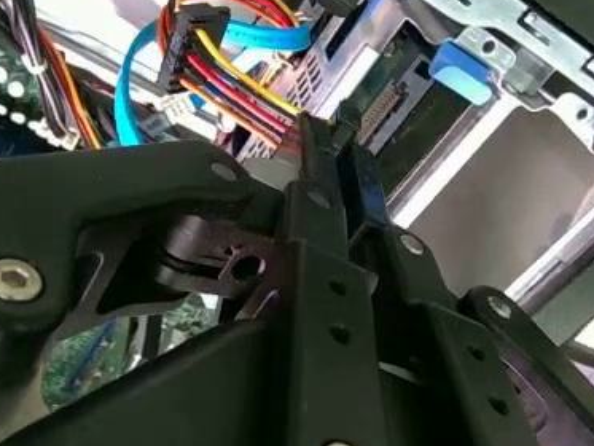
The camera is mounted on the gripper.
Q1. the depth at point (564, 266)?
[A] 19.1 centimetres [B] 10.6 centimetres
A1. [A] 19.1 centimetres

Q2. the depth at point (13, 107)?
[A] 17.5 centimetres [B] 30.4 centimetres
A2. [B] 30.4 centimetres

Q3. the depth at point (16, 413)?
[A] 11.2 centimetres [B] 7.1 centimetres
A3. [B] 7.1 centimetres

